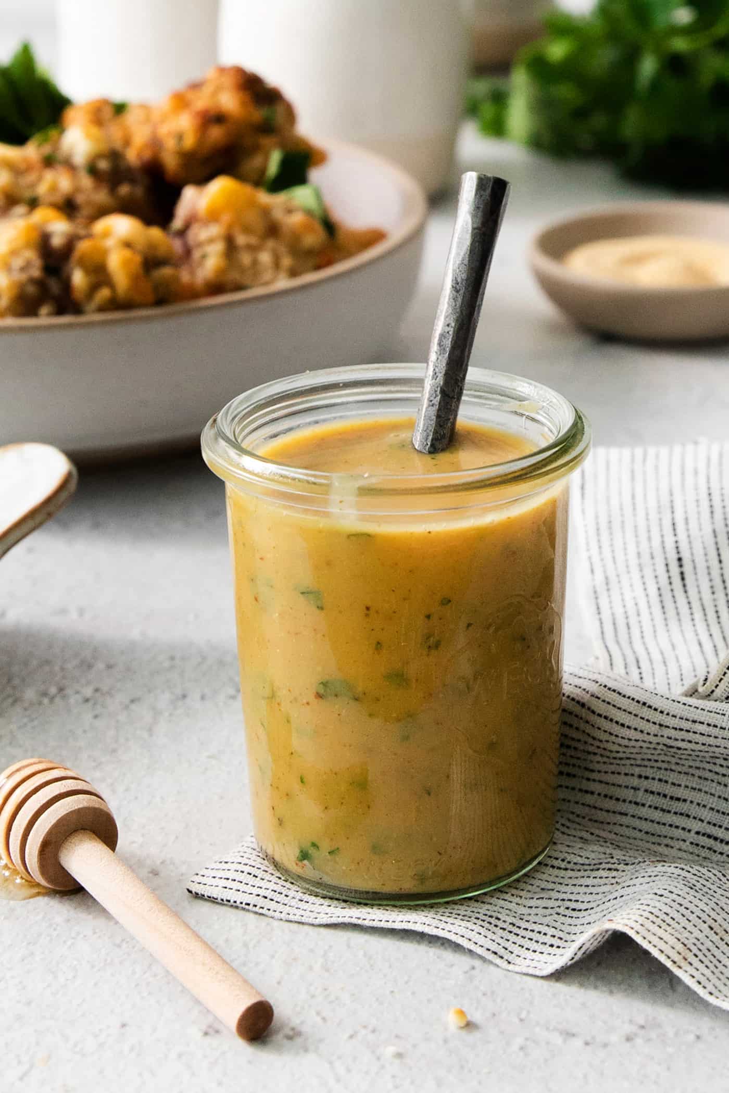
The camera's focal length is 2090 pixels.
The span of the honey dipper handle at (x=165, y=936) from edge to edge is 0.3 in.
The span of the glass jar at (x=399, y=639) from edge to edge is 2.2 in.
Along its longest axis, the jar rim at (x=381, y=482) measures 2.7 in.
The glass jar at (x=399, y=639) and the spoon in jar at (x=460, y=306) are 2.3 in apart.
